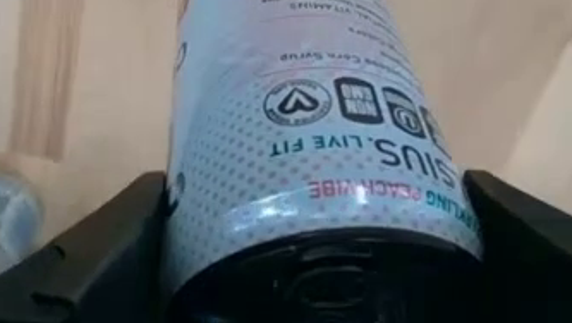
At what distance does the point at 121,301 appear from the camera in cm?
7.2

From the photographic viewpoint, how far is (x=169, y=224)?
90 millimetres

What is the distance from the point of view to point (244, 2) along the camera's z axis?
11.6cm

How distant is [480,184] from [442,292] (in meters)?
0.024

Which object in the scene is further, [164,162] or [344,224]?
[164,162]

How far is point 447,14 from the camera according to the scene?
0.268m

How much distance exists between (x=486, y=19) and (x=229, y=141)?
0.220 meters

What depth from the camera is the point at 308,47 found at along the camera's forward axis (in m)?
0.102

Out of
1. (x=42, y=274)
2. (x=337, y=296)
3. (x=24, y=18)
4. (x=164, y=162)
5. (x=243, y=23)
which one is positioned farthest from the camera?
(x=164, y=162)

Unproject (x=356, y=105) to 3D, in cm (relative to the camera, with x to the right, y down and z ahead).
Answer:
(1.2, -0.9, 9.3)

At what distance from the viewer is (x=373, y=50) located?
10.7cm

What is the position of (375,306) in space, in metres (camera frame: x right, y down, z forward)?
(0.014, 0.023, 0.092)

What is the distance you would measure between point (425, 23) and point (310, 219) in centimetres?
21.4

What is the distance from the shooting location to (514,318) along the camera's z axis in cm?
9.4

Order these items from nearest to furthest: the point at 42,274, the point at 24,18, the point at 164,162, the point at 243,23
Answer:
the point at 42,274, the point at 243,23, the point at 24,18, the point at 164,162

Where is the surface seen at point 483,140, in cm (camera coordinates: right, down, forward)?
(10.6, -1.2, 30.4)

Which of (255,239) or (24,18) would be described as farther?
(24,18)

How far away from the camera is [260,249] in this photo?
8.0cm

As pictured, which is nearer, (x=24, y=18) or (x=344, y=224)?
(x=344, y=224)

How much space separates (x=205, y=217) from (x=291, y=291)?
0.056 ft

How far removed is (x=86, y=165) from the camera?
0.286 meters

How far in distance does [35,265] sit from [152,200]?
26mm
